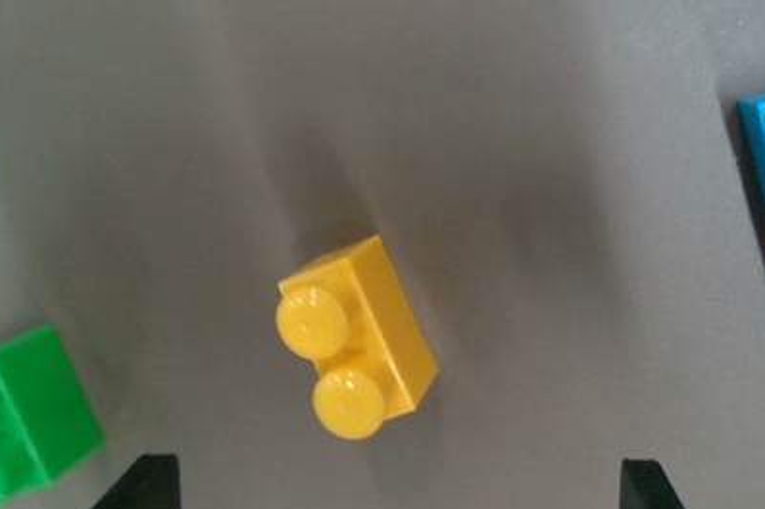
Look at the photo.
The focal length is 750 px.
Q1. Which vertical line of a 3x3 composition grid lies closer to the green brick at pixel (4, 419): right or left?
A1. left

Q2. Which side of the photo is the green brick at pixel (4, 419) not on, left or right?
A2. right

